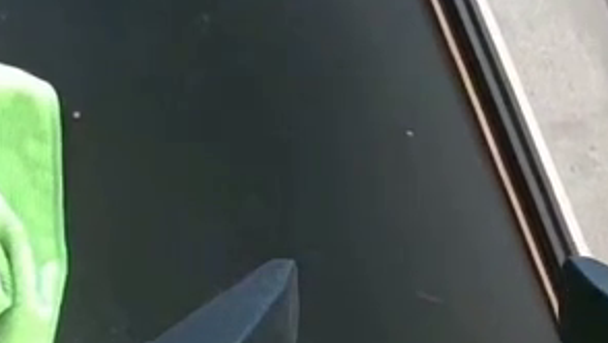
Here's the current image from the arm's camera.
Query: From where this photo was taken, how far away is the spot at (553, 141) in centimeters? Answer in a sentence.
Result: From where the picture was taken, the spot at (553, 141) is about 148.2 cm away.
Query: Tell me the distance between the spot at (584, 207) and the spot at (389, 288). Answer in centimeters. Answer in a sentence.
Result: The distance separating the spot at (584, 207) and the spot at (389, 288) is roughly 117.4 cm.
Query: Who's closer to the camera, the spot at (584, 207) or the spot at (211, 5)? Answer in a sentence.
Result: When the spot at (584, 207) and the spot at (211, 5) are compared by distance to the camera, the closer is the spot at (211, 5).
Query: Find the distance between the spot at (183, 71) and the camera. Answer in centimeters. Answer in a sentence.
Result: The distance between the lens and the spot at (183, 71) is 43.7 cm.
